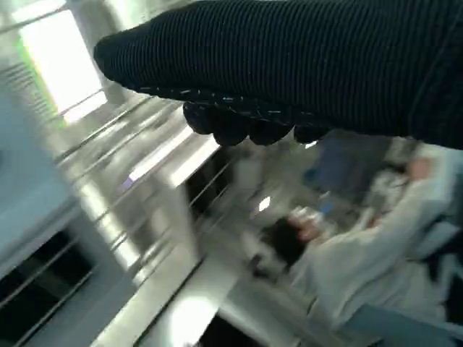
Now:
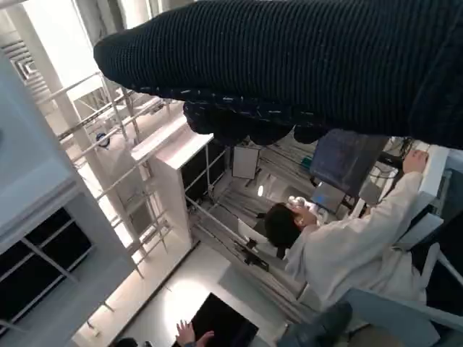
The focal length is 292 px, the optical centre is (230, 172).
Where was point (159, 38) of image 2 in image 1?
on the gripper
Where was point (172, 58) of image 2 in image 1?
on the gripper
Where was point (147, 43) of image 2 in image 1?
on the gripper
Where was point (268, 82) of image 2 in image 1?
on the gripper
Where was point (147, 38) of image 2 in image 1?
on the gripper
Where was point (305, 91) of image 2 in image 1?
on the gripper
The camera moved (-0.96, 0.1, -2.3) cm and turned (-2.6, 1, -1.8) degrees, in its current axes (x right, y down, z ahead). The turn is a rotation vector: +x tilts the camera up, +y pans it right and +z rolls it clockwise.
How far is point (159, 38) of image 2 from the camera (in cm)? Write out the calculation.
Match in image 1: it moves with the camera, so can't triangulate
Depth ≈ 7.4 cm
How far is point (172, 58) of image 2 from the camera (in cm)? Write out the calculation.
Match in image 1: it moves with the camera, so can't triangulate
Depth ≈ 7.4 cm
